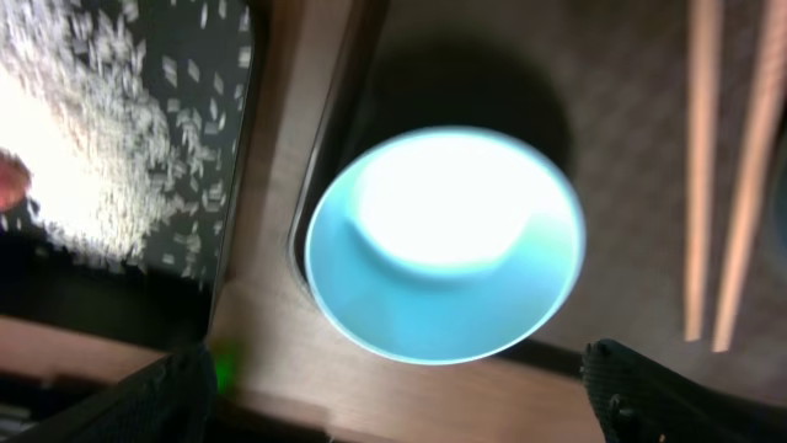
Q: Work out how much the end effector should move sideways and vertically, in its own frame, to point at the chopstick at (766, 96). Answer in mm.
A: Move 174 mm to the right and 43 mm up.
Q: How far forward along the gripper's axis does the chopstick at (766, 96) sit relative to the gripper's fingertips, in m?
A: Roughly 0.123 m.
